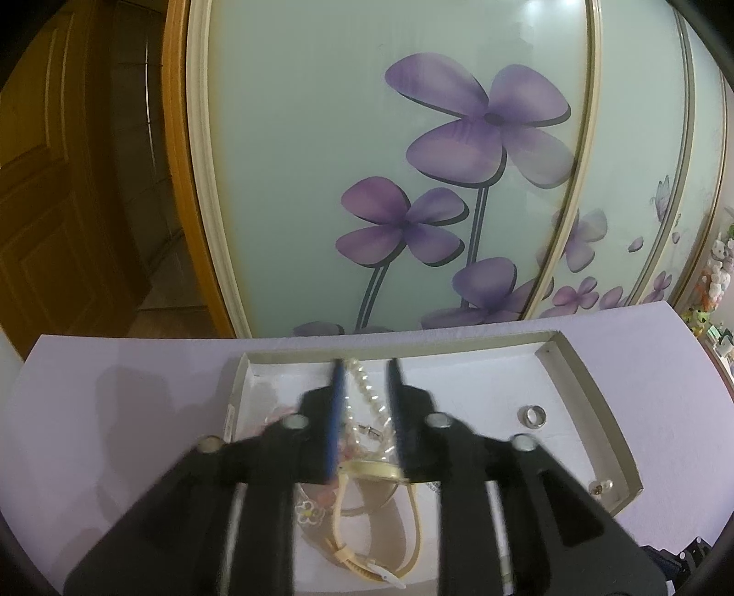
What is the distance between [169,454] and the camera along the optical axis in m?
0.150

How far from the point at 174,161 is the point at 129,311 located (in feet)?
4.600

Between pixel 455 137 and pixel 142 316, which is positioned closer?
pixel 455 137

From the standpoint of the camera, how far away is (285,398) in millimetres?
199

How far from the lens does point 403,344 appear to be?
0.226 meters

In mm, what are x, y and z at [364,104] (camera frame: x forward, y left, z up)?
(397, 3, 330)

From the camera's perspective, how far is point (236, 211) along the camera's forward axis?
48.7cm

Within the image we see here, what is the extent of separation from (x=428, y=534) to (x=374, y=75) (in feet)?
1.879

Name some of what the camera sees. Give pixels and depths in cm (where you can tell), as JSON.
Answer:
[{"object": "cream watch", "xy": [390, 472], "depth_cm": 12.9}, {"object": "pearl strand", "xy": [367, 390]}, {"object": "cardboard tray", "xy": [592, 404], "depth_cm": 17.9}]

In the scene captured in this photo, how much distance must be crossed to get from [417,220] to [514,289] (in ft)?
1.217

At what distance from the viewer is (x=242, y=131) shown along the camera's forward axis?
0.393 meters

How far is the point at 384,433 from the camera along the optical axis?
0.593ft

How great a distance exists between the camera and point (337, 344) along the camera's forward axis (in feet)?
0.738

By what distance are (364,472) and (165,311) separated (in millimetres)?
1738

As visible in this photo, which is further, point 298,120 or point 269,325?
point 269,325

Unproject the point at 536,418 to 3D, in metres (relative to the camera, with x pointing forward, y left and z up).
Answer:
(0.188, -0.142, -0.099)

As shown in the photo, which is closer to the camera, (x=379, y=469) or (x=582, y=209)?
(x=379, y=469)

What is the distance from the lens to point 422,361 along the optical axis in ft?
0.755
